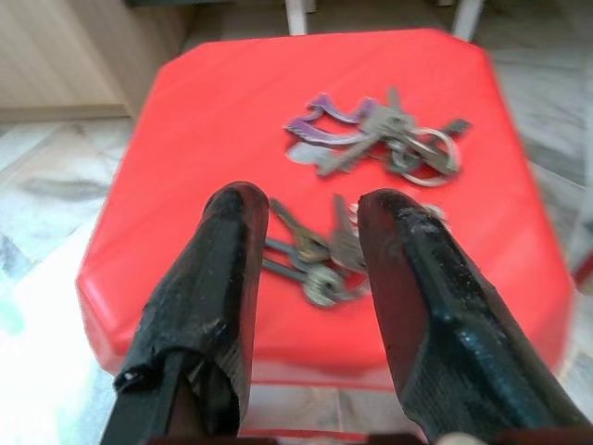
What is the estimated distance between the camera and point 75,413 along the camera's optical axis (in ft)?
1.920

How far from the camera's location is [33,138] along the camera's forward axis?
957mm

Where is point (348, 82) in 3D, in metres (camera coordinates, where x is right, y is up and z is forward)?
(0.037, 0.094, 0.259)

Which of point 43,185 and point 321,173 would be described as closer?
point 321,173

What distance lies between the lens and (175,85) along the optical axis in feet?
0.926

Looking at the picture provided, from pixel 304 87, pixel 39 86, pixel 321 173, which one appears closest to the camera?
pixel 321 173

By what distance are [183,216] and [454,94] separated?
185 mm

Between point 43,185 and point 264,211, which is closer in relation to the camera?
point 264,211

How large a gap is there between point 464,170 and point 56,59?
86.6 centimetres

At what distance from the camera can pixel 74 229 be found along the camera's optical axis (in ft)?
2.593

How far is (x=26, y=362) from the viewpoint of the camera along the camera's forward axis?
0.641m

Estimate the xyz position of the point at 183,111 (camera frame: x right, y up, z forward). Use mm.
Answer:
(-78, 74, 261)

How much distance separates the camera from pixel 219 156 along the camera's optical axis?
23.1 centimetres

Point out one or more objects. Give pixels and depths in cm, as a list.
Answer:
- red stool (212,111): 25.7 cm

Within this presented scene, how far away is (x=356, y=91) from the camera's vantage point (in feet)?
0.831

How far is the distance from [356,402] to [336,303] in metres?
0.451

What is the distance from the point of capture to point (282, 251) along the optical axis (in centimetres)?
18.7
